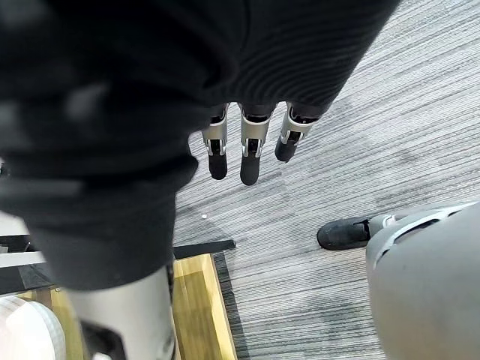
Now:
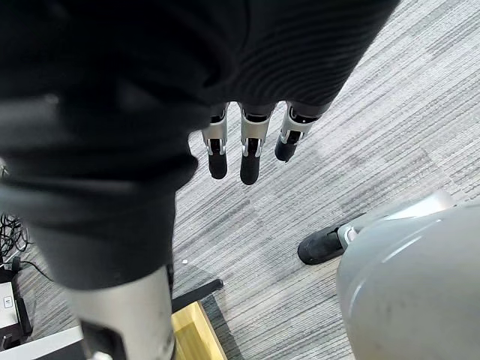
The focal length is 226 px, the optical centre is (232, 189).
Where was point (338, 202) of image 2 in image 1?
[374, 195]
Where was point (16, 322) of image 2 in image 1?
hidden
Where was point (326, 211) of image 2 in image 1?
[359, 201]
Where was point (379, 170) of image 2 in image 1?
[428, 172]
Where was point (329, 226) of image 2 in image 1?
[357, 217]
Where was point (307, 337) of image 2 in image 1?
[305, 313]
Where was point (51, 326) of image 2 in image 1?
hidden
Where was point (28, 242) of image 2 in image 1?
hidden
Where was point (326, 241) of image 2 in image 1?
[350, 230]
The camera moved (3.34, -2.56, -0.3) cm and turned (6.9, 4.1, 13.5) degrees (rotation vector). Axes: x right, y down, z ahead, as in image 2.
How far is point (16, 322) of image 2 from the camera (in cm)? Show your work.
In image 1: hidden, so can't triangulate
Depth ≈ 79.3 cm
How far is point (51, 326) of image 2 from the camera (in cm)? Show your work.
In image 1: hidden, so can't triangulate
Depth ≈ 79.7 cm
